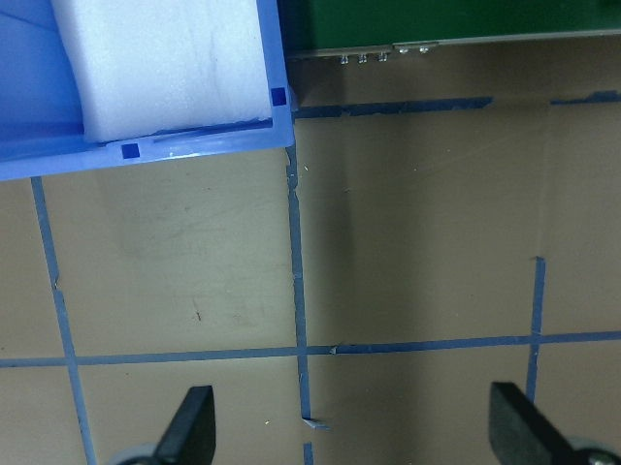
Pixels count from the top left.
the blue bin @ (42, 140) separation from fingertips: 30 cm
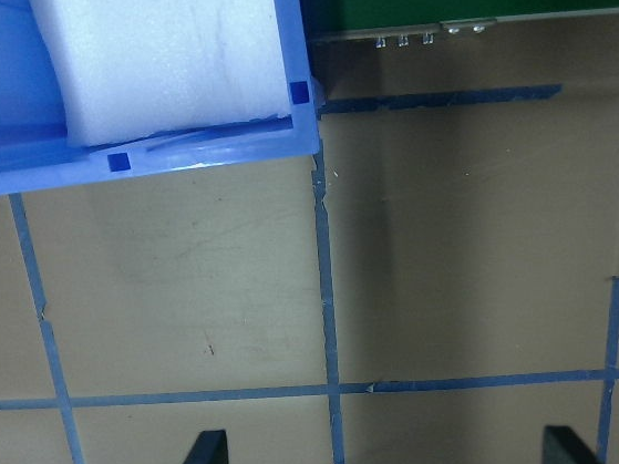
the blue bin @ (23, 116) separation from fingertips: 31 cm
